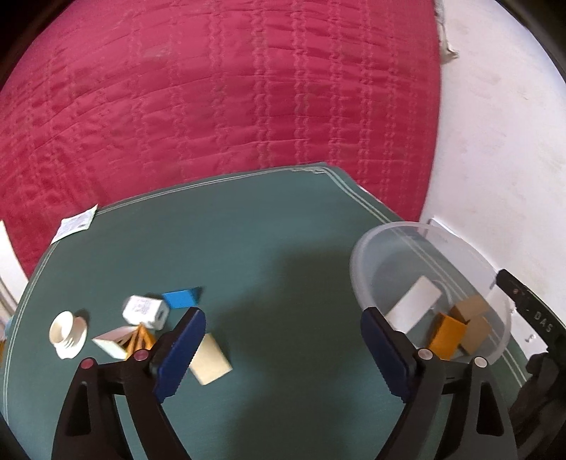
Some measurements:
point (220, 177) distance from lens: 495mm
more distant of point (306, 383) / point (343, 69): Point (343, 69)
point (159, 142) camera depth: 410mm
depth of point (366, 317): 99mm
